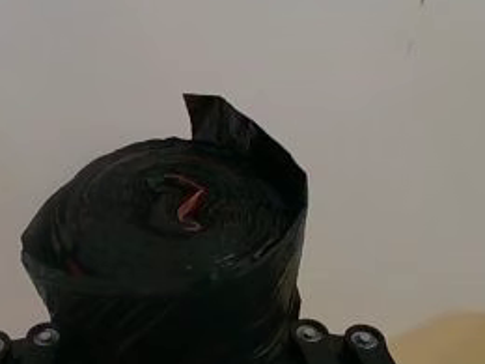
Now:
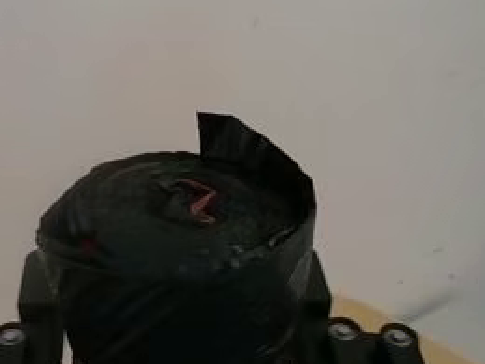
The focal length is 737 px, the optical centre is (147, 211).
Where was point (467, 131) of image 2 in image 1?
out of view
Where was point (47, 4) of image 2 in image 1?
[214, 46]
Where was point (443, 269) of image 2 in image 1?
out of view
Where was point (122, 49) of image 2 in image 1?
[283, 83]
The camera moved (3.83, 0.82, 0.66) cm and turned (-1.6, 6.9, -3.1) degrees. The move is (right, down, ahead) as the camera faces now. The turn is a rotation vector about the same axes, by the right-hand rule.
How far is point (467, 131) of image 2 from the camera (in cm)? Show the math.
In image 1: out of view, so can't triangulate
Depth by eye ≈ 58.2 cm
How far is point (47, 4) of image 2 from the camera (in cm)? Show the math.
In image 1: (214, 46)
Lens distortion: small
Corrected for the turn = (214, 46) rotated by (1.6, -6.9, 3.1) degrees = (135, 26)
Shift in x = 135 - 47 = 88 px
Pixels from centre = 135 - 147 = -12 px
Depth = (focal length × move right - pixels from centre × move ahead) / shift = (737 × 3.83 - (-12) × 0.66) / 88 = (2822.71 - (-7.92)) / 88 = 2830.63 / 88 = 32.2 cm
